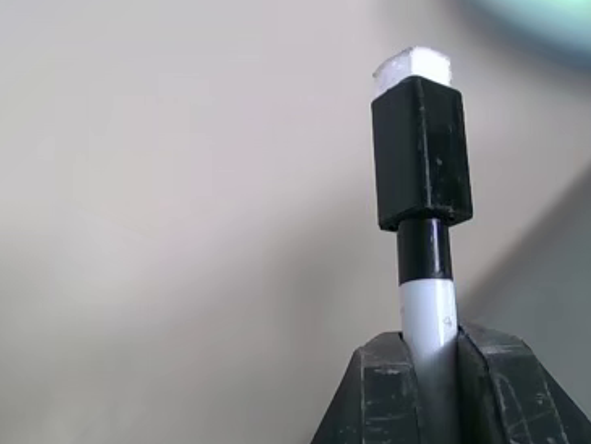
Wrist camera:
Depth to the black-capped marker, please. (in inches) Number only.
3.9
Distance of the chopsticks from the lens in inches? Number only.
no chopsticks in view
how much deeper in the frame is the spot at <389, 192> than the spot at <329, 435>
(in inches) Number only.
1.5
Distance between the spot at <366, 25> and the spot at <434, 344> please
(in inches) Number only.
9.5
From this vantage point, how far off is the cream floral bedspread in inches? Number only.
cream floral bedspread not visible
